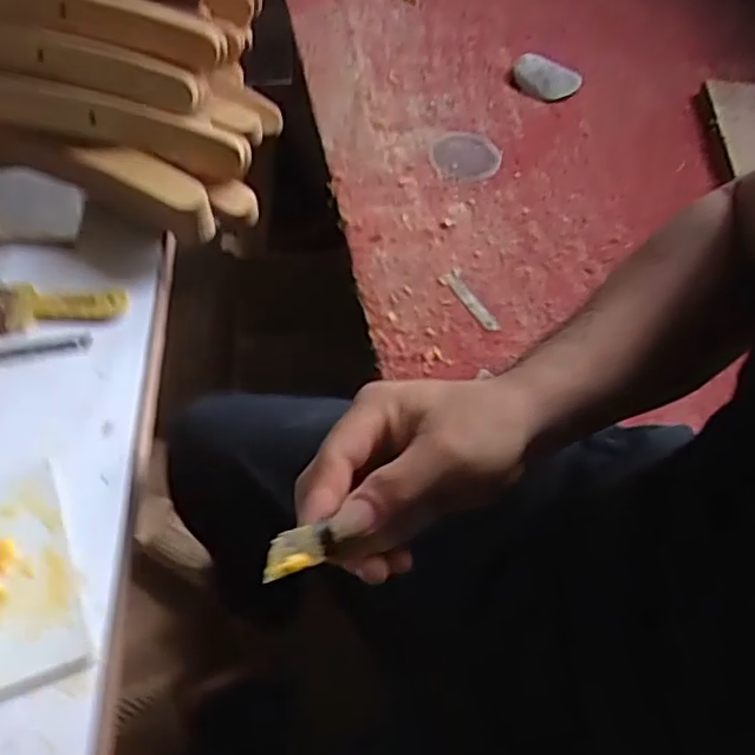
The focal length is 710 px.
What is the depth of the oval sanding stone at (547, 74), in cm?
102.0
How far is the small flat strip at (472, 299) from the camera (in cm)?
81.5
